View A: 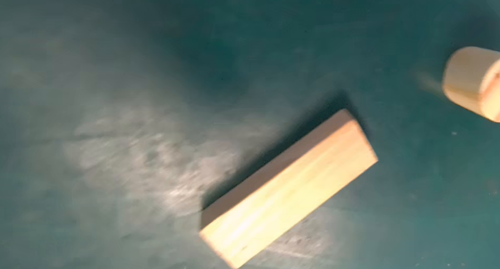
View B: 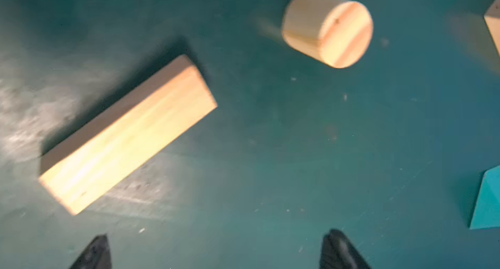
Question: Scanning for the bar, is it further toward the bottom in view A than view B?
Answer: yes

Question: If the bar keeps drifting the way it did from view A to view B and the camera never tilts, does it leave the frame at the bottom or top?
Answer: top

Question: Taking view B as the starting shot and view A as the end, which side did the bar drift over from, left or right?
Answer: left

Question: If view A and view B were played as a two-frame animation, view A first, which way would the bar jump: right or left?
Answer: left

